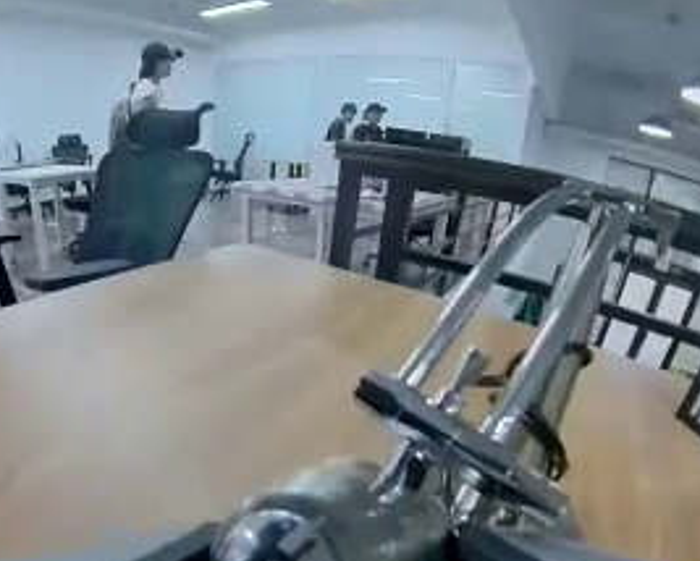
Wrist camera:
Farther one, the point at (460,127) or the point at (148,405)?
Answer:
point at (460,127)
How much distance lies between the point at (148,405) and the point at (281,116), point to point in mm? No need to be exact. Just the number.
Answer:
6097
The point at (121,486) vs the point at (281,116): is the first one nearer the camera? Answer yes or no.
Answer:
yes
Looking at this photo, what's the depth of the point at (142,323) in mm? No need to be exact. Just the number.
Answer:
520
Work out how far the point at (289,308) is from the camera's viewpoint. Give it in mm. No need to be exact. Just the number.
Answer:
624
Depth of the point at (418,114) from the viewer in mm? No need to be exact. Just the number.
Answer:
5096
